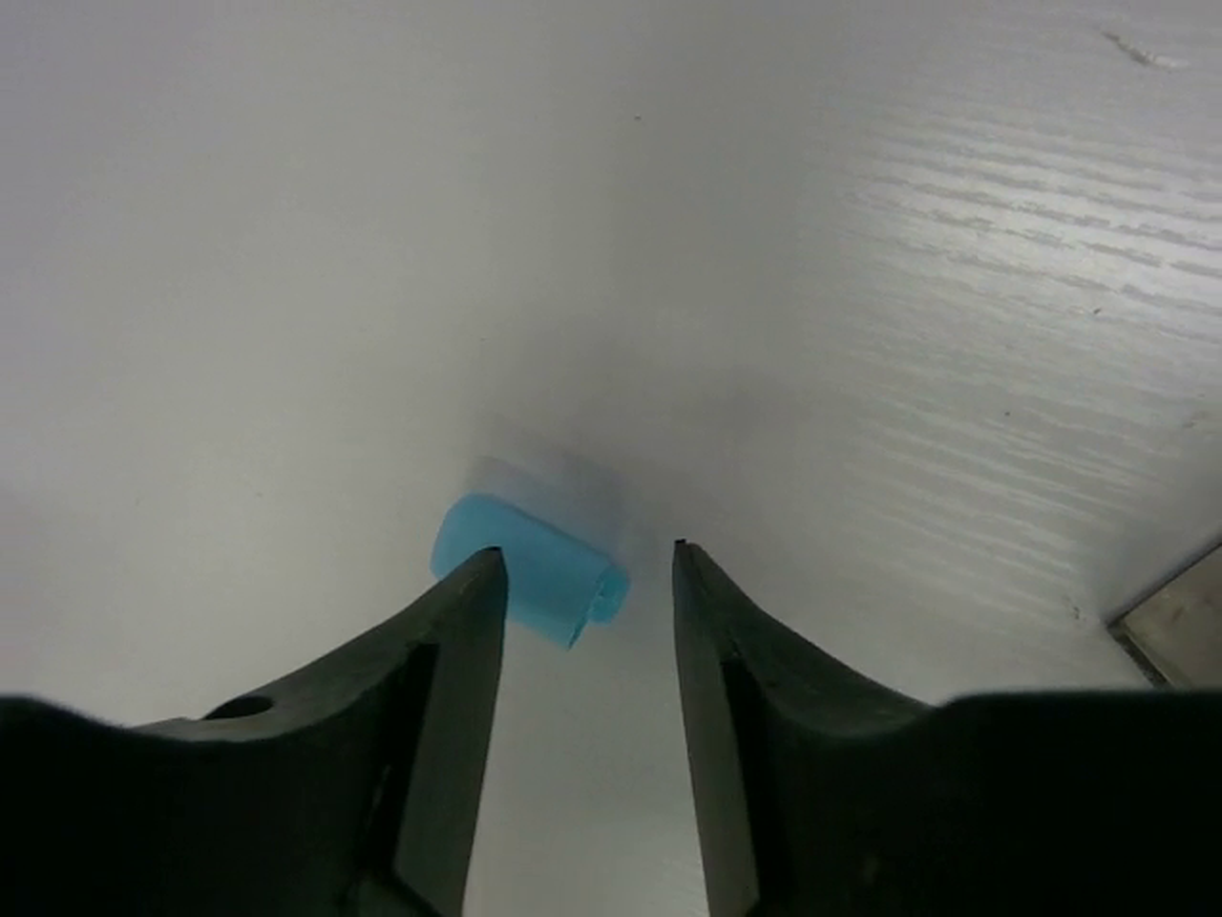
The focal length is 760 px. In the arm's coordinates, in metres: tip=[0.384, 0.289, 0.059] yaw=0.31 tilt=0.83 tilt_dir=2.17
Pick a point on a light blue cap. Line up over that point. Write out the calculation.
Light blue cap: pixel (566, 583)
Where the gripper would land: (625, 538)
Error right in the picture ≈ -0.010 m
Error up in the picture ≈ -0.008 m
Picture right, in the arm's axes = (cos(yaw), sin(yaw)) = (cos(0.31), sin(0.31)) = (0.952, 0.305)
Picture up, in the arm's axes = (-sin(yaw), cos(yaw)) = (-0.305, 0.952)
Move = error right · picture right + error up · picture up = -0.010 · (0.952, 0.305) + (-0.008) · (-0.305, 0.952) = (-0.007, -0.011) m
New position = tip + move = (0.384, 0.289) + (-0.007, -0.011) = (0.377, 0.278) m
Distance to move = √((-0.007)² + (-0.011)²) = 0.013 m
Already lined up (within 0.02 m)? 0.013 < 0.02, so yes
